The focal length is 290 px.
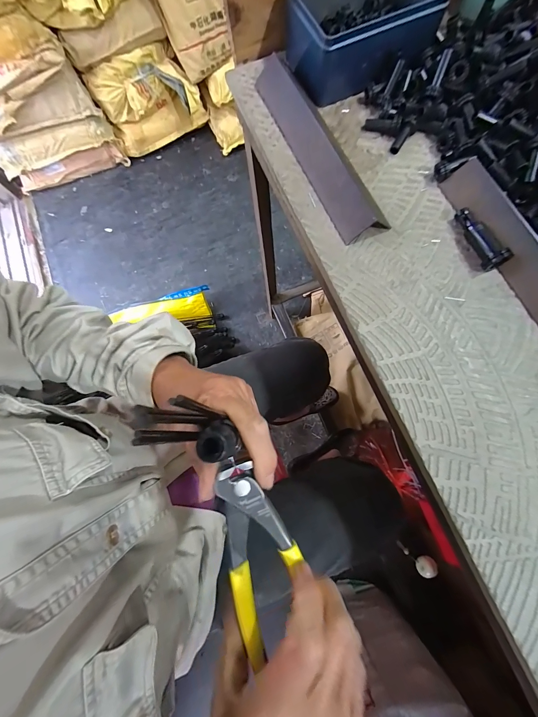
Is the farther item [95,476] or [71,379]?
[71,379]

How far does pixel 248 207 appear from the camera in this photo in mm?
1274

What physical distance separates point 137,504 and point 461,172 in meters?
0.445

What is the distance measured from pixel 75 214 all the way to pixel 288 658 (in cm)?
177.6

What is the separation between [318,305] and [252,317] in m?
0.262

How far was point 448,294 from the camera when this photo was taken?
0.281m

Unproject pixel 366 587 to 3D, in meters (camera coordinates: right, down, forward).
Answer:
(0.302, 0.704, 0.897)

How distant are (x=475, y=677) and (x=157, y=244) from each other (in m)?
1.716

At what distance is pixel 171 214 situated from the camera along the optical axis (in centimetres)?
130.8

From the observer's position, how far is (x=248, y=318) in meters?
1.152

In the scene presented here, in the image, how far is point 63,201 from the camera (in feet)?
4.573

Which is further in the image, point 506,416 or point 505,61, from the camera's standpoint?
point 505,61

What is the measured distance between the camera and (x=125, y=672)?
18.1 centimetres

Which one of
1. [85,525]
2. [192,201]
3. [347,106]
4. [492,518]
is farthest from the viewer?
[192,201]

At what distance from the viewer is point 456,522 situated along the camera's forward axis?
0.237 meters

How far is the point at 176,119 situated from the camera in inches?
52.26

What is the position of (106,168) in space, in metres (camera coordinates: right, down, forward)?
(-0.777, -0.907, 1.392)

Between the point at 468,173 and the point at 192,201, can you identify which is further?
the point at 192,201

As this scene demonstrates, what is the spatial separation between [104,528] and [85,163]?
168.0cm

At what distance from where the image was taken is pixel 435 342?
0.889ft

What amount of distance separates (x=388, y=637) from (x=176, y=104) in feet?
6.612

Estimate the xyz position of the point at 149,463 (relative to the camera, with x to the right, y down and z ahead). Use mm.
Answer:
(-116, 102, 282)

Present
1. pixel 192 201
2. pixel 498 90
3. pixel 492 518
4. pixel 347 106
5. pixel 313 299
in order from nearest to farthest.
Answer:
pixel 492 518 → pixel 498 90 → pixel 347 106 → pixel 313 299 → pixel 192 201
